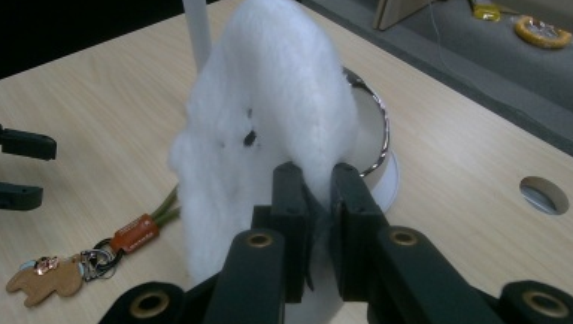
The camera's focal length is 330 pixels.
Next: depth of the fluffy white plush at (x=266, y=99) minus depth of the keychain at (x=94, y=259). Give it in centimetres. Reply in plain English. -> Estimated -15.8 cm.
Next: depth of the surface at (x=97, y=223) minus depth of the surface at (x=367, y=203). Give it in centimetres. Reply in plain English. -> Estimated 21.5 cm.
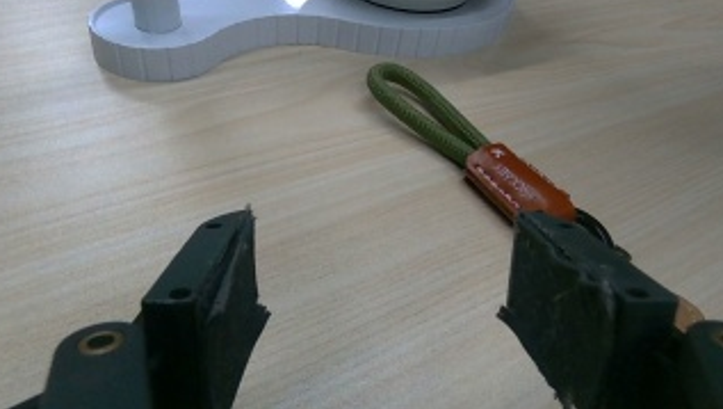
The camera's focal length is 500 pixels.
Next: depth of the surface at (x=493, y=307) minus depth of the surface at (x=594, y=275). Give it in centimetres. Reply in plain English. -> Estimated 7.4 cm.
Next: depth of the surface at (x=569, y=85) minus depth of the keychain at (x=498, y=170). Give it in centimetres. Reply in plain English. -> Estimated 7.8 cm.
